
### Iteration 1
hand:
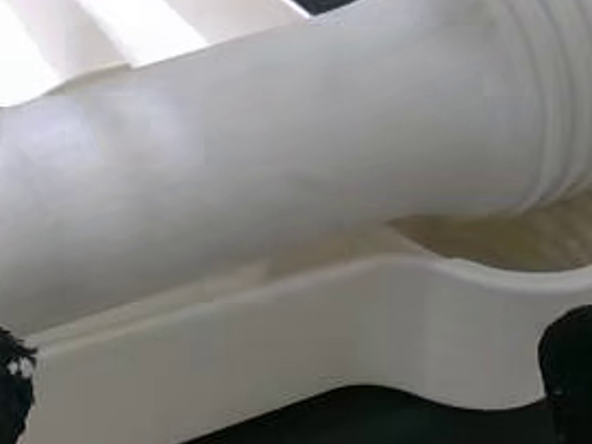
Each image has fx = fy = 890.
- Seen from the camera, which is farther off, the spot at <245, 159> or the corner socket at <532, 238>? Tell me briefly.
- The corner socket at <532, 238> is the more distant one.
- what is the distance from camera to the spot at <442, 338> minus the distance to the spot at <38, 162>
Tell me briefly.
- The spot at <442, 338> sits 3.7 cm further back.

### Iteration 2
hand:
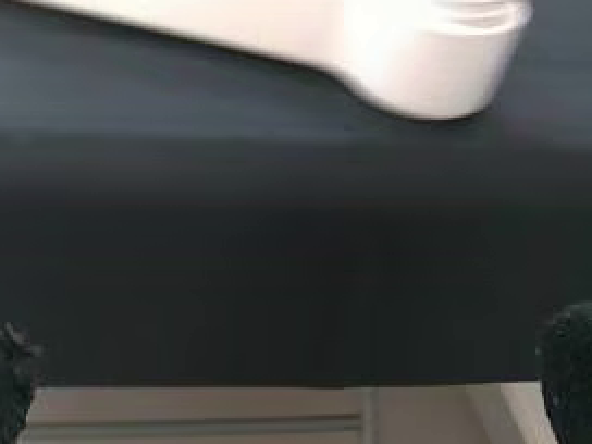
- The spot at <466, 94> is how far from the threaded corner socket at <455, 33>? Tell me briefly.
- About 2.3 cm apart.
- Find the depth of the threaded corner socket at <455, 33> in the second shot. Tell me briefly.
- Looks like 26.2 cm.
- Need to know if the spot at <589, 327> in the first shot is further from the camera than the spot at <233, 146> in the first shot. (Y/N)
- N
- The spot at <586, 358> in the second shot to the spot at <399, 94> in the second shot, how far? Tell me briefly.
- Around 19.2 cm.
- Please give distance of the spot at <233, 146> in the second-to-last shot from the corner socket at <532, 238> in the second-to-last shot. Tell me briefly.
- About 7.2 cm.
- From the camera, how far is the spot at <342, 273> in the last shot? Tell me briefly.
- Looks like 28.9 cm.
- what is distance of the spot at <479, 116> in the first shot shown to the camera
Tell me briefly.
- Approximately 14.6 cm.
